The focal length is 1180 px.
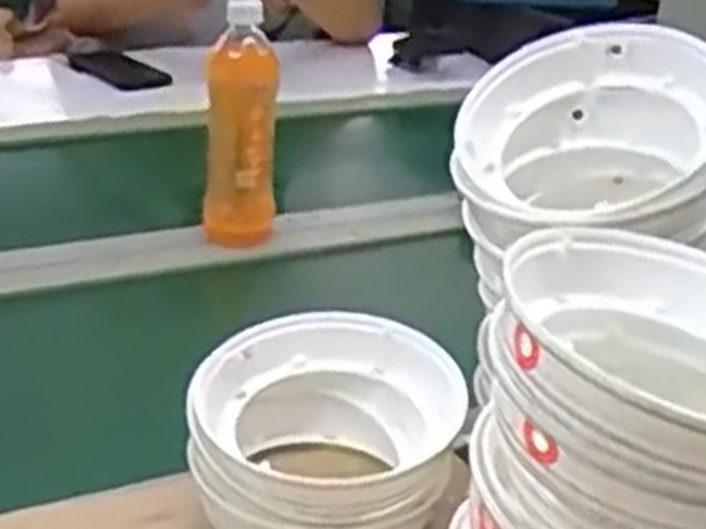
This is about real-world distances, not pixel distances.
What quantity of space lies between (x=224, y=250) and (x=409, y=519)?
462 millimetres

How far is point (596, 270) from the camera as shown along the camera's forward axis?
0.546 m

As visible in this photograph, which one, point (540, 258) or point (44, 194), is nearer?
point (540, 258)

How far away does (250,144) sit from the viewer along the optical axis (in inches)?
40.00

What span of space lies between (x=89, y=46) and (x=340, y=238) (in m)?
0.727

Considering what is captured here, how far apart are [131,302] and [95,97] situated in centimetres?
54.6

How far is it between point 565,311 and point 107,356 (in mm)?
582

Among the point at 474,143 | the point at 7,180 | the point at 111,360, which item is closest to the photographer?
the point at 474,143

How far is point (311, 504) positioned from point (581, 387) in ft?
0.809

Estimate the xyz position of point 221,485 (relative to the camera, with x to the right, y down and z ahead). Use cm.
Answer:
(-7.3, 12.2, 64.9)

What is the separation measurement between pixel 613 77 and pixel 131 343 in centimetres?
49.3

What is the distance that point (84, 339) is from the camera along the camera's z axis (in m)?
1.012

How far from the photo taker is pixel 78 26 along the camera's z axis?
163.2 centimetres

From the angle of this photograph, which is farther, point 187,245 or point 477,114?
point 187,245

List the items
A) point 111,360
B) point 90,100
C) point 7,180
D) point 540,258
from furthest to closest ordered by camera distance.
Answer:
point 90,100
point 7,180
point 111,360
point 540,258

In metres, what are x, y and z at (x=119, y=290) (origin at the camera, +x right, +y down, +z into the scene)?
(-0.200, 0.023, 1.008)

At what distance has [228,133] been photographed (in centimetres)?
99.9

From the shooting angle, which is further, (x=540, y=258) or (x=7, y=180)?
(x=7, y=180)

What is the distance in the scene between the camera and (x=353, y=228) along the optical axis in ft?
3.778

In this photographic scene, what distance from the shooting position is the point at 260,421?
768mm

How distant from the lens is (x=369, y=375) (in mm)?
744

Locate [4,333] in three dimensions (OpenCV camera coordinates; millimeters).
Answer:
(-294, 58, 984)

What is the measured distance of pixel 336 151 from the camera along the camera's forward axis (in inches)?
60.69
